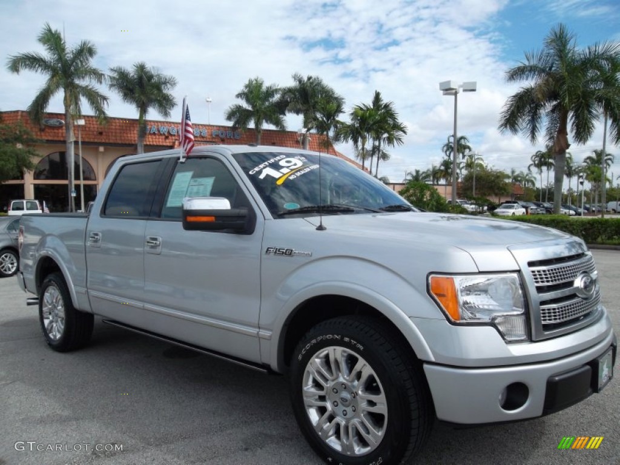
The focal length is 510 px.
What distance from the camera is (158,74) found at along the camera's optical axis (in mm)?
35156

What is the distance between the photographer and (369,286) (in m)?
2.66

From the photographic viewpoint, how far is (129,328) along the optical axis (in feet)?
14.4

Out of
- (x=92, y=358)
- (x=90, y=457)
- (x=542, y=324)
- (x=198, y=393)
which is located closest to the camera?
(x=542, y=324)

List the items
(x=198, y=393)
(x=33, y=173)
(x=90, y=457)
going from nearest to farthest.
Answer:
(x=90, y=457)
(x=198, y=393)
(x=33, y=173)

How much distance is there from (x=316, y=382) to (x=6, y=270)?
1097 centimetres

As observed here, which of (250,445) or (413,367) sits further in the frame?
(250,445)

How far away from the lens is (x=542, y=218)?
19469 millimetres

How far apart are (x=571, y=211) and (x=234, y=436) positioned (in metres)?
62.8

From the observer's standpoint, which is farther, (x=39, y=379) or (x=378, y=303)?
(x=39, y=379)

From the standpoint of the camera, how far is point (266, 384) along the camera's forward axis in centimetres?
428

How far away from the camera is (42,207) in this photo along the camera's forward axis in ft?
107

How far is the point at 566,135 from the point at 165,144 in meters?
25.6

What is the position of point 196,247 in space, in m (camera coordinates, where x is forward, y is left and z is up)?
(3.61, 0.80, -0.10)

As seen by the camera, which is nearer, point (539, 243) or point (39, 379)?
point (539, 243)

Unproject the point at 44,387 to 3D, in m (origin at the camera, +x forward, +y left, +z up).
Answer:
(4.26, 2.20, -1.28)

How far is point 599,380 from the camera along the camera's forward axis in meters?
2.69

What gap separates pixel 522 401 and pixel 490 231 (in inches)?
35.9

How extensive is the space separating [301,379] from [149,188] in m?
2.27

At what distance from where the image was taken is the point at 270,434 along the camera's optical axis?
3.34 meters

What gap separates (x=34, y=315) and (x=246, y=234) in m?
5.27

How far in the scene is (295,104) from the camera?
3741cm

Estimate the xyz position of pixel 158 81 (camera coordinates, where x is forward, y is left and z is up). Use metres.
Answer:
(35.16, 10.32, 10.32)
